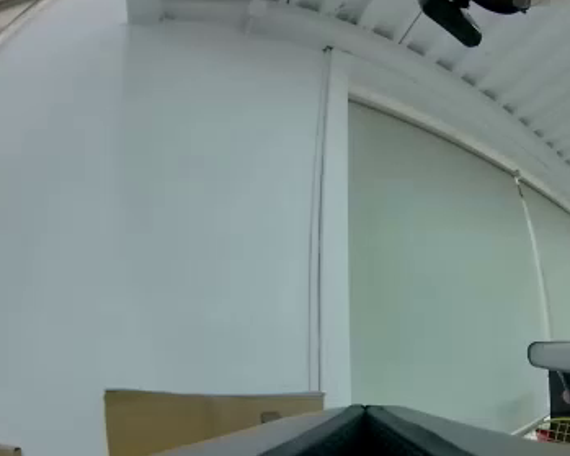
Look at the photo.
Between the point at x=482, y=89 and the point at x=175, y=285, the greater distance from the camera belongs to the point at x=482, y=89.
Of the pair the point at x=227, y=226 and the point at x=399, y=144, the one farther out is the point at x=399, y=144.
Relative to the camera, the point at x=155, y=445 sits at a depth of 20.3 inches.
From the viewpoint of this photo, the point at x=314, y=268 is 32.3 inches away.
